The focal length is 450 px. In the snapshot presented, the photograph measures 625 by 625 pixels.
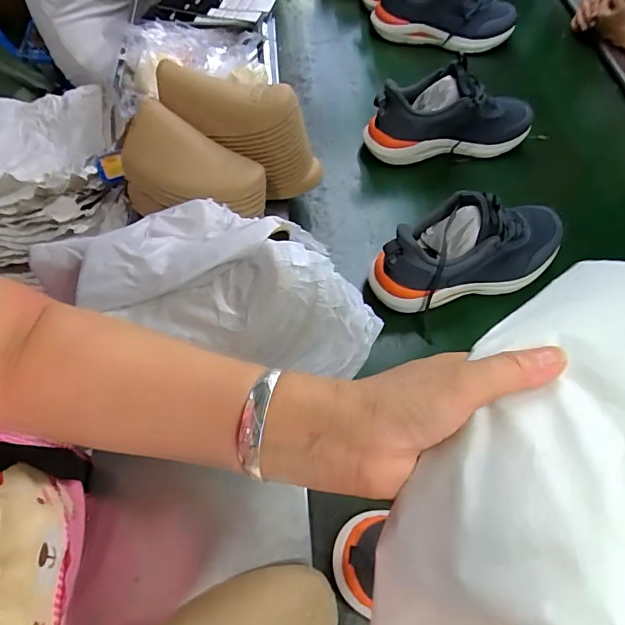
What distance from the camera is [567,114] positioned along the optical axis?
43.82 inches

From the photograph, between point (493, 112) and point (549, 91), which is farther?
point (549, 91)

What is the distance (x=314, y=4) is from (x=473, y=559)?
4.279 ft

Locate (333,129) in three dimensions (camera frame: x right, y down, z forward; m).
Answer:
(0.046, -0.400, 0.981)

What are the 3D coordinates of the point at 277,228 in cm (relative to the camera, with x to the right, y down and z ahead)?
(-3.3, -7.8, 42.0)

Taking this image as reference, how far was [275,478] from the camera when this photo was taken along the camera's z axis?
0.231 metres

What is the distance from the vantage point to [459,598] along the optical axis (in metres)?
0.179

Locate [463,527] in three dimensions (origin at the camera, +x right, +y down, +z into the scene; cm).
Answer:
(6.5, 9.2, 19.3)

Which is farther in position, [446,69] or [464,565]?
[446,69]

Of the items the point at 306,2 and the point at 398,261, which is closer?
the point at 398,261

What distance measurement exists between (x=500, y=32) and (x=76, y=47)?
3.177 feet

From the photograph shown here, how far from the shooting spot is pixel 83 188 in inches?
28.07

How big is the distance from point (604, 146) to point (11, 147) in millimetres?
1333

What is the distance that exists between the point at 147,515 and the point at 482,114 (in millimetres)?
796

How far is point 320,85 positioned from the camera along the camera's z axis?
94.5 cm

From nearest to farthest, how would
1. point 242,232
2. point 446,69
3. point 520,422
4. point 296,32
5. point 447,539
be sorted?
1. point 447,539
2. point 520,422
3. point 242,232
4. point 446,69
5. point 296,32

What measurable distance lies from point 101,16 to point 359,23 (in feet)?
1.935

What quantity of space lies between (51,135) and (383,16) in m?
0.739

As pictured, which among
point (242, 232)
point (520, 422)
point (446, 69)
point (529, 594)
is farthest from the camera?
point (446, 69)

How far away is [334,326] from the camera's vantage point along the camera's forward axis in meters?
0.444

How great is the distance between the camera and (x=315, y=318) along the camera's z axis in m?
0.424

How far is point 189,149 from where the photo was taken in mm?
576

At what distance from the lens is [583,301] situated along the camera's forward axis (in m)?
0.262
